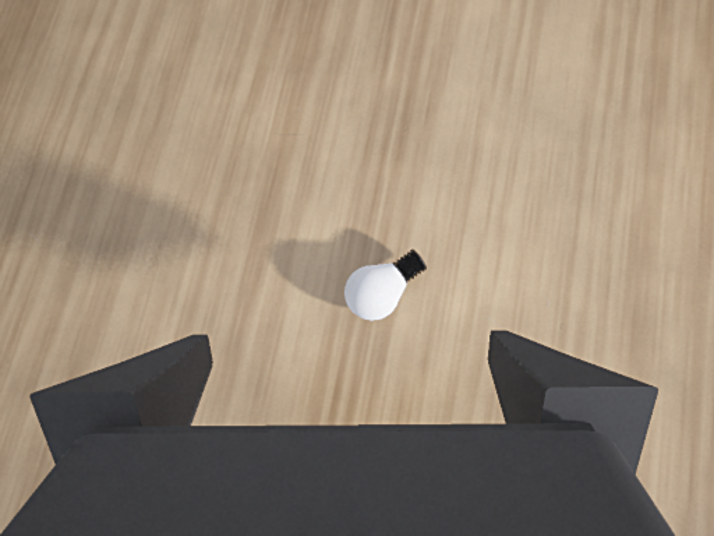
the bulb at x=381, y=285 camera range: 23 cm
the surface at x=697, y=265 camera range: 25 cm
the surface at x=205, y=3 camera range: 31 cm
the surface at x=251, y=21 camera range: 30 cm
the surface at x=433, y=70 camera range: 28 cm
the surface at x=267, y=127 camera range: 29 cm
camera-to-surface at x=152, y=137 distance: 29 cm
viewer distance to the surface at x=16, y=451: 26 cm
